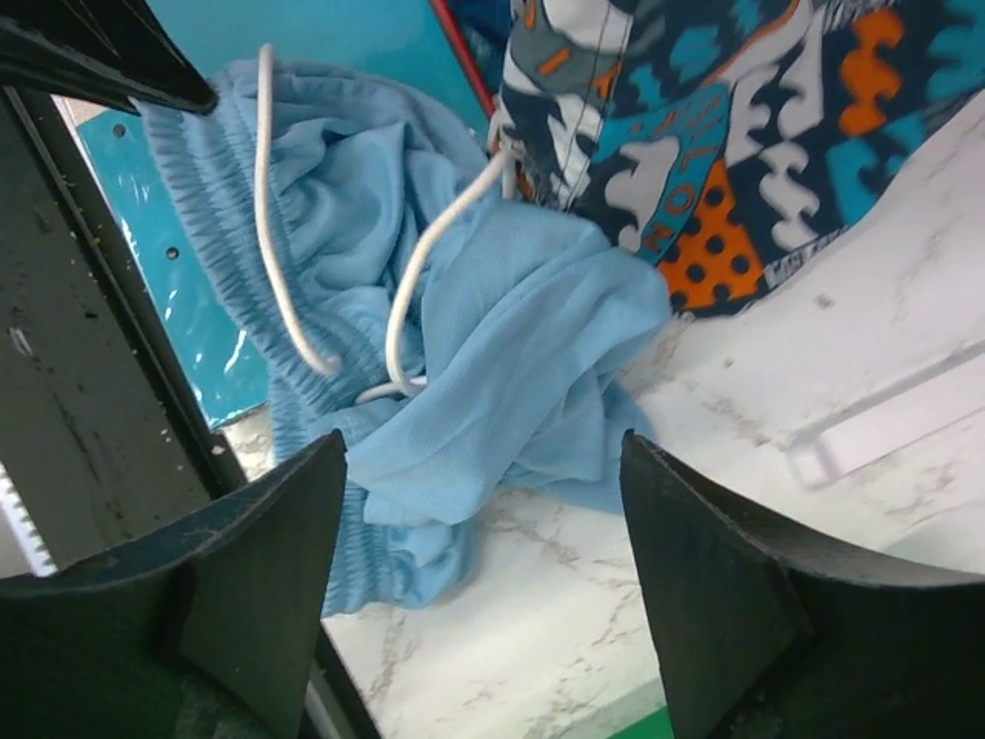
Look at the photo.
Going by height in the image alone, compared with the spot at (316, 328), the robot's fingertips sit lower.
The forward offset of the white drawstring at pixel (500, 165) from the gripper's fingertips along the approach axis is 161mm.
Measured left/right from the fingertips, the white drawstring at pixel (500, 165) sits 8mm right.
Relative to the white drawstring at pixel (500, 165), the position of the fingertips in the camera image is lower.
